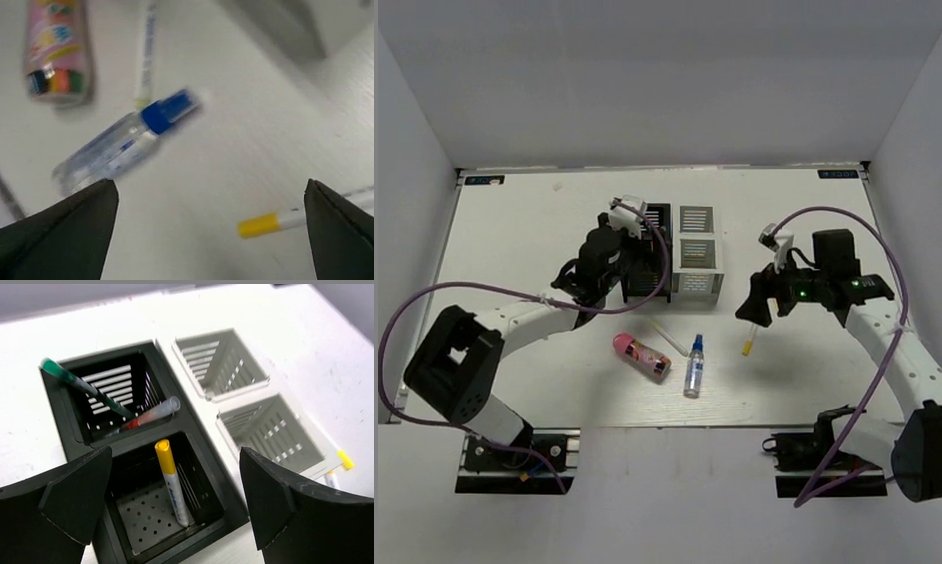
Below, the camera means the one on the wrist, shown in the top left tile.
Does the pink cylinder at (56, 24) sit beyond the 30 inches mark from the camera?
no
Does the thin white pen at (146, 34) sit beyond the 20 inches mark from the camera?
no
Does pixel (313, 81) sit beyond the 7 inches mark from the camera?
yes
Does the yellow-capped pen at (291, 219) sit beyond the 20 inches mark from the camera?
no
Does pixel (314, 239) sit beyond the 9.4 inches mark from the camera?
no
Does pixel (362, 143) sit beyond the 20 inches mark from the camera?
no
